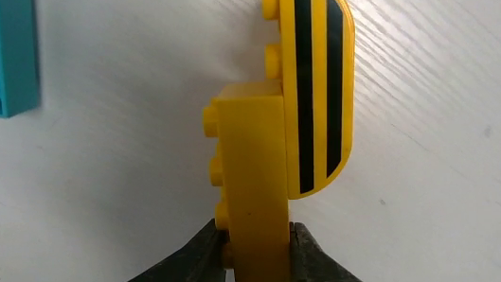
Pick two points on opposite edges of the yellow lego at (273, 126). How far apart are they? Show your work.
True span ≈ 4.3 cm
Endpoints: (213, 99), (346, 159)
Span in pixels = √((346 − 213)² + (159 − 99)²) = 146 px
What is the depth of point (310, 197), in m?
0.160
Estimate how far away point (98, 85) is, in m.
0.135
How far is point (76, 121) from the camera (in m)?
0.139
